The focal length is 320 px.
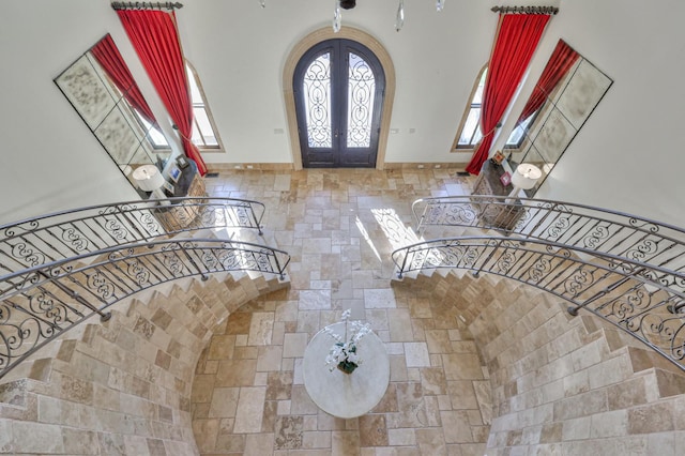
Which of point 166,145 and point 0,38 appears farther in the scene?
point 166,145

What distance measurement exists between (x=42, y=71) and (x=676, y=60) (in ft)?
20.1

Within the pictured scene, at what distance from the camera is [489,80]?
5.11 meters

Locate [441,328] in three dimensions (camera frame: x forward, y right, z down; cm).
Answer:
(443, 139, 140)

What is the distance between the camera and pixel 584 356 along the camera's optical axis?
273 centimetres

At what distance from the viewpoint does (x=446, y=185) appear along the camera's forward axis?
21.0 ft

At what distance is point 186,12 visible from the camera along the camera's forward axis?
14.3ft

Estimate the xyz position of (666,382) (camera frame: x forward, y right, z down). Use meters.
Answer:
(2.13, 2.19, 1.05)

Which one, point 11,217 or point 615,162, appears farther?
point 615,162

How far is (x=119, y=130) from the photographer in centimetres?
443

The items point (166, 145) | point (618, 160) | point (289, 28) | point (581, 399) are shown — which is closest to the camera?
point (581, 399)

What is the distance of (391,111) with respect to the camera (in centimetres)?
564

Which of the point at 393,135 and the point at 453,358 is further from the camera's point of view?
the point at 393,135

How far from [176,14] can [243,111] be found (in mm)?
1611

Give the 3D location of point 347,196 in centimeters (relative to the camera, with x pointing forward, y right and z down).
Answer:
(614, 9, -62)

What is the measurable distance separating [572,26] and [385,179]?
11.7 ft

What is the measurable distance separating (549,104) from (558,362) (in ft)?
12.4

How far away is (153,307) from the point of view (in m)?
3.37

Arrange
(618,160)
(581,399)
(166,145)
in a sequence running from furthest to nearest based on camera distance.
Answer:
1. (166,145)
2. (618,160)
3. (581,399)

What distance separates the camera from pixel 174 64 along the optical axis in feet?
15.8

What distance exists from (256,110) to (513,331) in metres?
5.17

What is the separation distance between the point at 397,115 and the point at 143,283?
15.5 ft

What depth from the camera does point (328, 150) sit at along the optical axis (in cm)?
641
